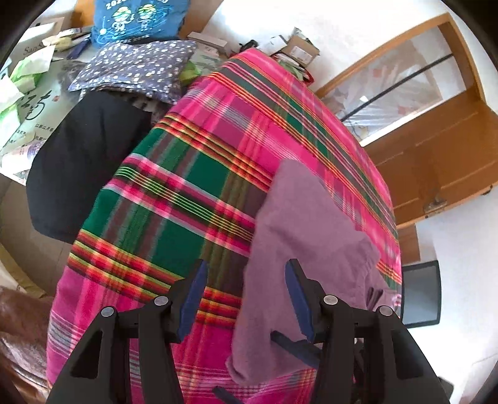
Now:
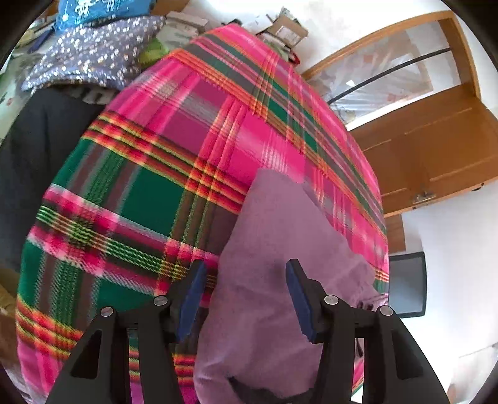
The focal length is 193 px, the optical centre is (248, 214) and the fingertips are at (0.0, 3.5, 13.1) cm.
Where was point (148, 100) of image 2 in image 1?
[201, 109]
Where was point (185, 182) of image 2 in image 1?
[230, 166]
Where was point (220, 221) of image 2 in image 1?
[254, 194]
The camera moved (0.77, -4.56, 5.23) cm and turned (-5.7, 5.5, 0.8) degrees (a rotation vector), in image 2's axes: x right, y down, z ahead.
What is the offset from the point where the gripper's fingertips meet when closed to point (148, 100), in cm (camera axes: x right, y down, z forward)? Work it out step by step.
In image 1: (201, 109)
Lens distortion: too large to triangulate
Depth ≈ 12.3 cm
Right of the camera ≈ -8.2 cm
Down from the camera ≈ -9.4 cm
Offset = (right, down, depth) - fingertips = (-8.2, -9.4, 12.3) - (0.0, 3.5, 13.1) = (-8.2, -12.9, -0.8) cm
Would the fingertips close on that exact spot? no
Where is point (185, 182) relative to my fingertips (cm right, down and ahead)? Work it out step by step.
In image 1: (230, 166)
Lens distortion: small
Corrected for the turn = (230, 166) rotated by (5.7, -5.5, -0.8) degrees = (209, 145)
Shift in y = 145 - 182 = -37 px
Pixels from centre = 145 - 214 = -69 px
Depth = (focal length * move down - pixels from centre * move ahead) / shift = (193 * (-4.56) - (-69) * 5.23) / (-37) = (-880.08 - (-360.87)) / (-37) = -519.21 / (-37) = 14.0 cm
Right of the camera ≈ -4.8 cm
Down from the camera ≈ -2.4 cm
Offset = (right, down, depth) - fingertips = (-4.8, -2.4, 14.0) - (0.0, 3.5, 13.1) = (-4.8, -5.9, 0.9) cm
Would the fingertips close on that exact spot? no
